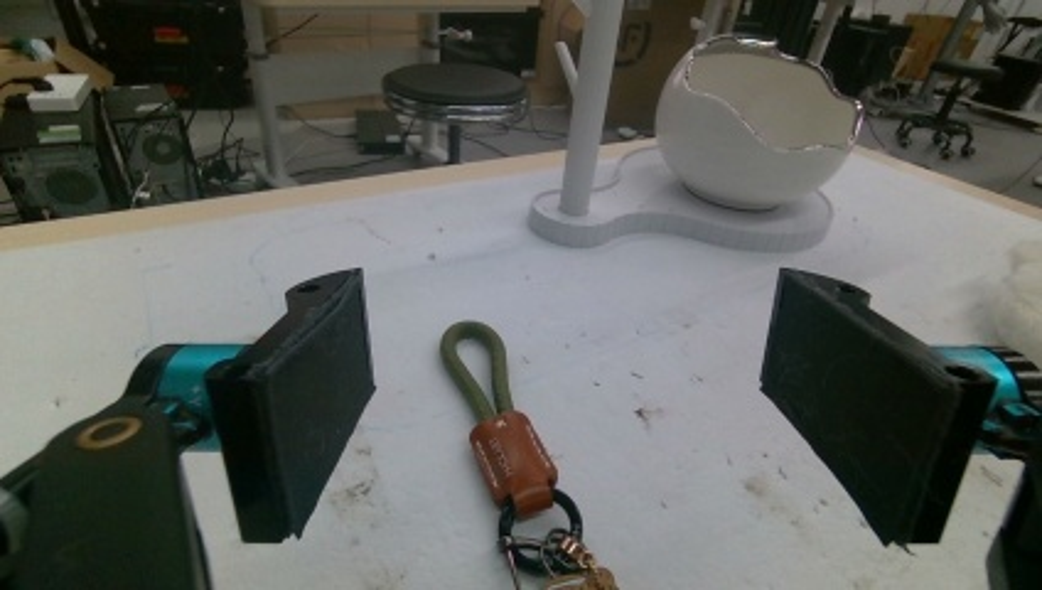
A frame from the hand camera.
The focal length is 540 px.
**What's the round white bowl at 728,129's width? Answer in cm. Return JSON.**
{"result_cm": 12.7}

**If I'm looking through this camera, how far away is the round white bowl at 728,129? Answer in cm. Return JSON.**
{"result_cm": 33.6}

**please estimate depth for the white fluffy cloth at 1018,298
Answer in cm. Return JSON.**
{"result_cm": 34.7}

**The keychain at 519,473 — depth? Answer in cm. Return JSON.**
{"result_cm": 18.3}

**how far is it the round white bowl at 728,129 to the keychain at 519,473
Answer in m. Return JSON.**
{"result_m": 0.261}

